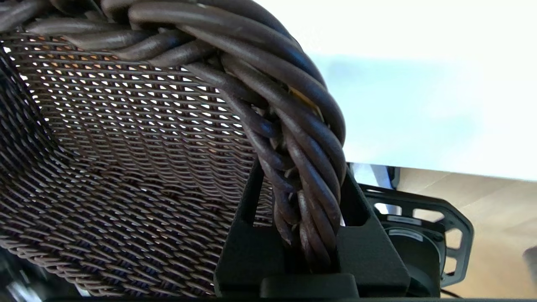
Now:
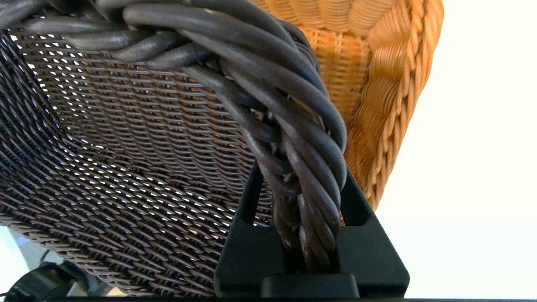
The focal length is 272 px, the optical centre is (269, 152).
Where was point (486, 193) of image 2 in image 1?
[300, 19]
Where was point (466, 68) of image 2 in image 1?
out of view
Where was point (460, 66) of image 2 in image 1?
out of view
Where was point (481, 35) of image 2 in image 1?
out of view
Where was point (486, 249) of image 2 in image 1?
[320, 66]
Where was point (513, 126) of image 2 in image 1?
out of view
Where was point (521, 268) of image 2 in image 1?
[344, 70]
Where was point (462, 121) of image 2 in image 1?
out of view
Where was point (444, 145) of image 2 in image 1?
out of view
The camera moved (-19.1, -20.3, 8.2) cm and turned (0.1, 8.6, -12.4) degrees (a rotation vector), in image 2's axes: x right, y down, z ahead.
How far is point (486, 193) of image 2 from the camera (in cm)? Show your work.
In image 1: (300, 19)
Lens distortion: small
Corrected for the turn = (300, 19) rotated by (-0.1, -8.6, 12.4) degrees = (287, 27)
Parallax in x = 287 - 486 = -199 px
Pixels from centre = 287 - 269 = 18 px
Depth = (focal length * move right - pixels from centre * move ahead) / parallax = (272 * (-19.1) - 18 * 8.2) / (-199) = (-5195.2 - 147.6) / (-199) = -5342.8 / (-199) = 26.8 cm
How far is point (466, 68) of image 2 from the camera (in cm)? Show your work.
In image 1: out of view, so can't triangulate
Estimated depth ~ 24.3 cm
